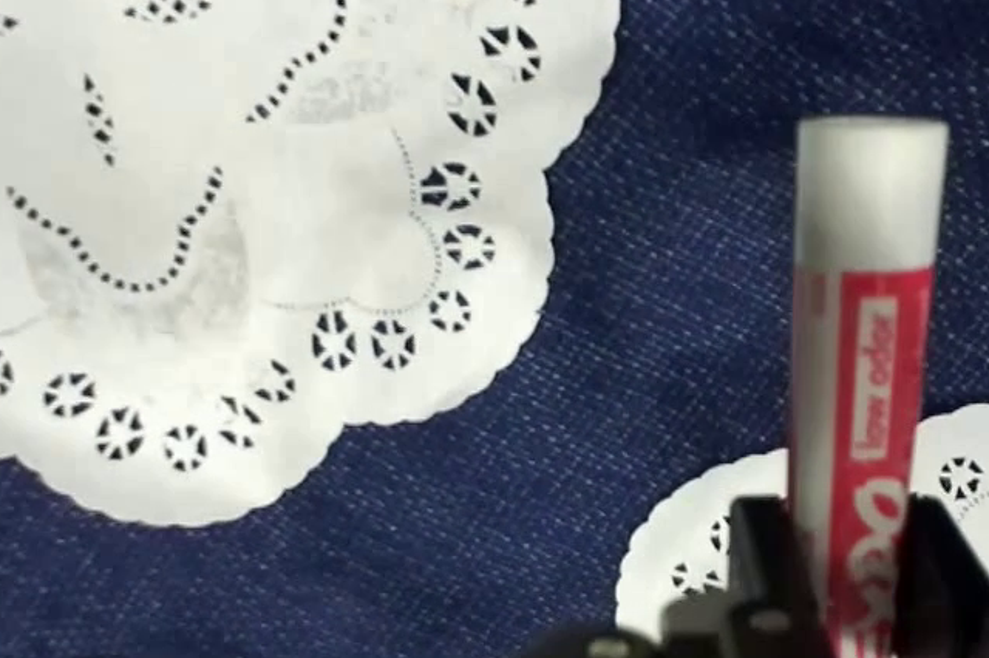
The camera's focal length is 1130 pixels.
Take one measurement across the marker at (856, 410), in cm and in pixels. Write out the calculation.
Physical size ≈ 1.7 cm
Edge pixels: (791, 408), (919, 413)
Apparent size = √((919 - 791)² + (413 - 408)²) = 128 px
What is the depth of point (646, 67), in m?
0.26
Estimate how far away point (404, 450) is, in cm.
29.4
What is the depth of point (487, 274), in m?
0.28
